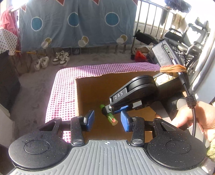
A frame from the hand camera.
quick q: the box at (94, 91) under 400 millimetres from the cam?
yes

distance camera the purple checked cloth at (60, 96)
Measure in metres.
0.321 metres

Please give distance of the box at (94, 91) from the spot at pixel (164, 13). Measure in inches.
68.8 inches

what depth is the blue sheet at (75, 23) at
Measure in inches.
40.9 inches

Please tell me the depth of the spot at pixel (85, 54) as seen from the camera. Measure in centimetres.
142.5 centimetres

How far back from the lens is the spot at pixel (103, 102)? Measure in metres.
0.315 metres

